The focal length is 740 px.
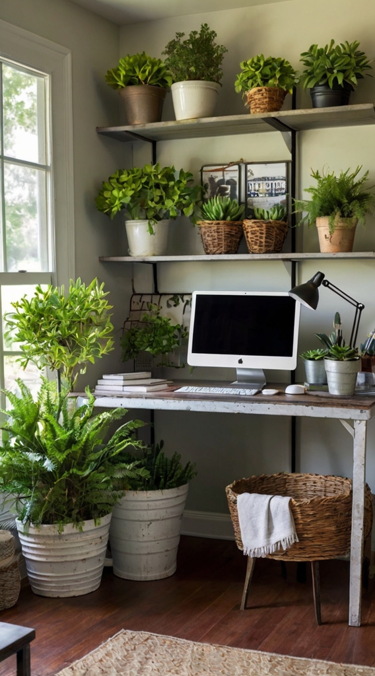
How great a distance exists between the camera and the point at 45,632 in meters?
2.70

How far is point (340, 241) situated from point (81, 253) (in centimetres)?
123

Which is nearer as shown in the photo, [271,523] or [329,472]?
[271,523]

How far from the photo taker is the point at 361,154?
3.44 metres

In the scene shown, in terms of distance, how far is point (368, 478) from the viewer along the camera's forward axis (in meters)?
3.49

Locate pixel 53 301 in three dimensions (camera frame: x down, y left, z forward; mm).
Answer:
(-154, 560, 3088)

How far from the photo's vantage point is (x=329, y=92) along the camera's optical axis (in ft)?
10.7

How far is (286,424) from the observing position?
12.1 feet

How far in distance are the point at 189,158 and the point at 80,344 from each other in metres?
1.28

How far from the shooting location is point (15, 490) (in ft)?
9.64

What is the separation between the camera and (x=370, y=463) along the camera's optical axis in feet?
11.4

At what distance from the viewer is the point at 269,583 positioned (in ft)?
10.5

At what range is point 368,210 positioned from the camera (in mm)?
3287

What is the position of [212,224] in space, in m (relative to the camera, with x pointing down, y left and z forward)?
(-0.53, -0.12, 3.46)

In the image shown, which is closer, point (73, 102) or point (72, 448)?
point (72, 448)

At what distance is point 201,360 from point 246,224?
674 millimetres

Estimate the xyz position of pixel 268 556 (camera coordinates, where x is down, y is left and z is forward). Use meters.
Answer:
(0.86, -0.32, 2.88)

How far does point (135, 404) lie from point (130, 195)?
104cm

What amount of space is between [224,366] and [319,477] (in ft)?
2.16

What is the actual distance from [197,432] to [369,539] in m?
1.10

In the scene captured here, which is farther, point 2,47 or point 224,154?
point 224,154
